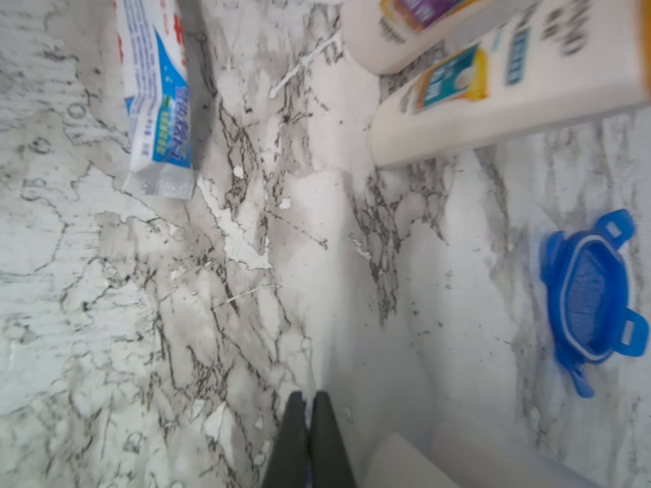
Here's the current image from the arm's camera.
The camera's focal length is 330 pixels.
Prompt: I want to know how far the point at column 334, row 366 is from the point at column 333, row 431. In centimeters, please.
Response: 7.6 cm

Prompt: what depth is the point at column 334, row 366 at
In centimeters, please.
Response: 15.4 cm

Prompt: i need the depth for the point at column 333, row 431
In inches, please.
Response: 3.1 in

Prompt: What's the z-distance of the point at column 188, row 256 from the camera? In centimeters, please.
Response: 12.5 cm

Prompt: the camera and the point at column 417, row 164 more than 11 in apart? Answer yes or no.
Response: no

